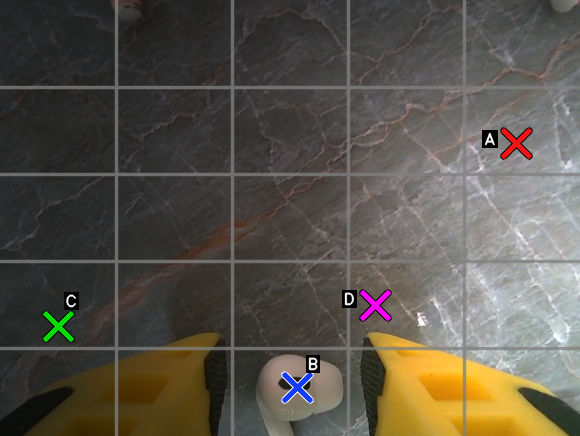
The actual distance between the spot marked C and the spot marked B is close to 0.067m.
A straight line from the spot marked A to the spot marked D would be 0.055m long.
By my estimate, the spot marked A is 0.088m from the camera.
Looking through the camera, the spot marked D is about 0.096m away.
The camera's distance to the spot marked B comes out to 0.089m.
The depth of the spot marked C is 0.098m.
